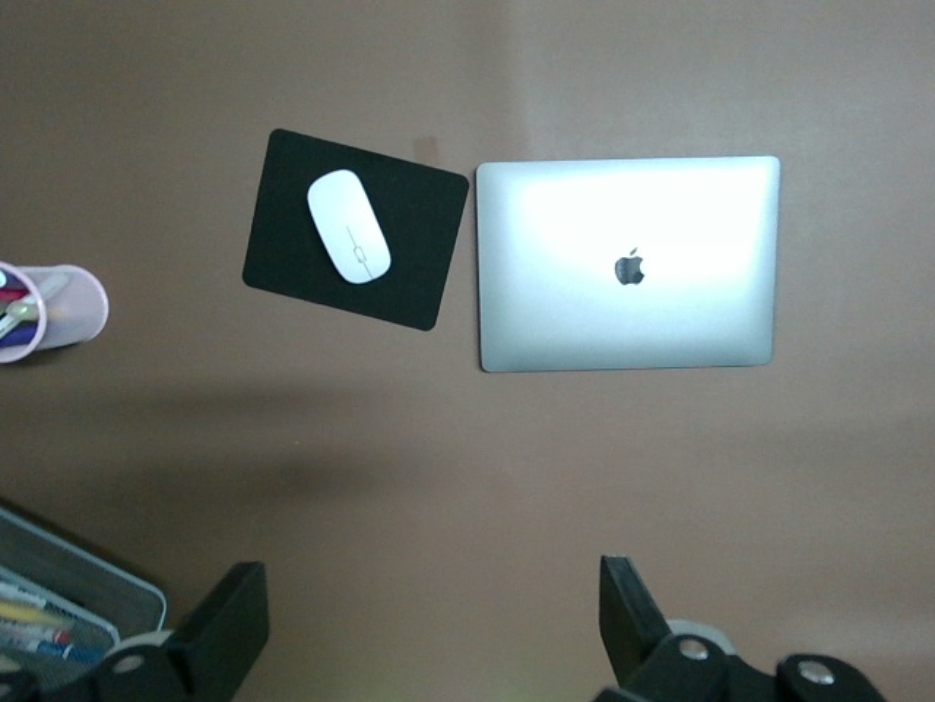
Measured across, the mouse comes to 56 mm.
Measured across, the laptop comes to 209 mm.
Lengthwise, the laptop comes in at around 300 mm.
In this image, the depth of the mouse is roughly 552 mm.
